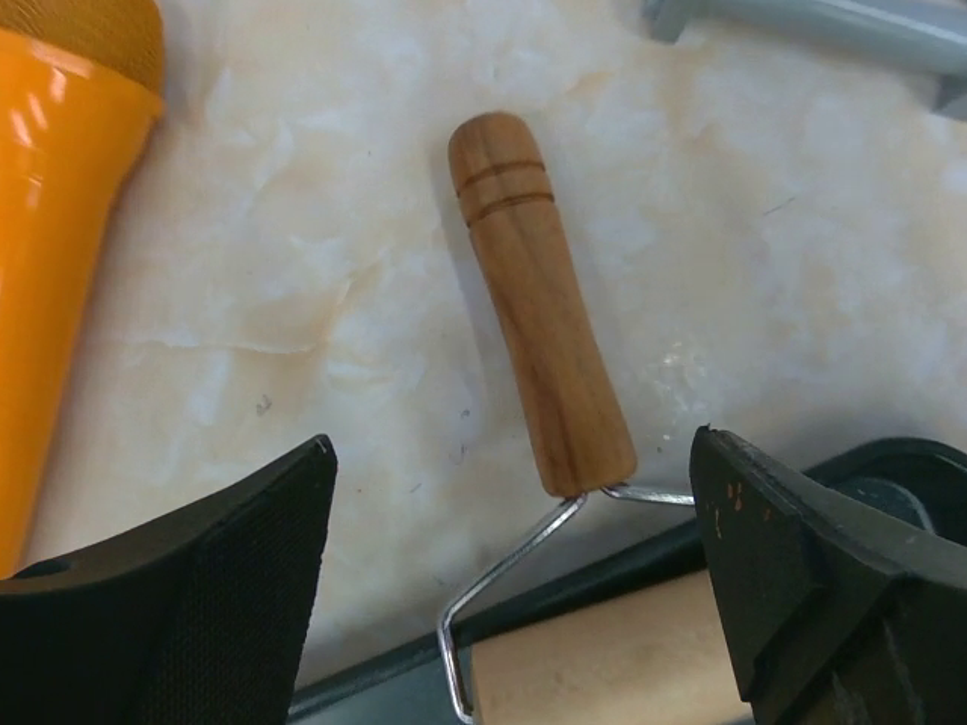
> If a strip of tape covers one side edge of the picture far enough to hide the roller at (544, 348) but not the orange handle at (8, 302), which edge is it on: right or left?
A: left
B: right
B
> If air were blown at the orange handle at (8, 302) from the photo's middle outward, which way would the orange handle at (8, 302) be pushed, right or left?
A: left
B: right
A
